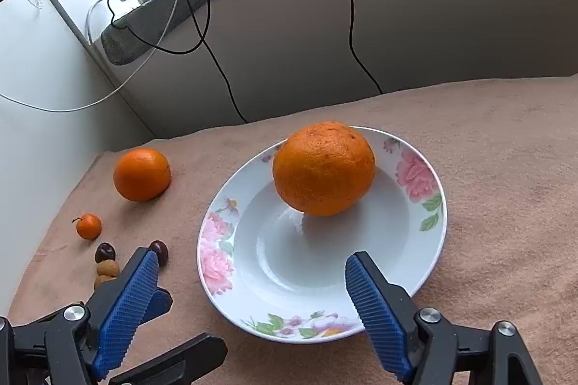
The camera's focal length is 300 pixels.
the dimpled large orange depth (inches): 7.1
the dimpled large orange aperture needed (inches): 2.8
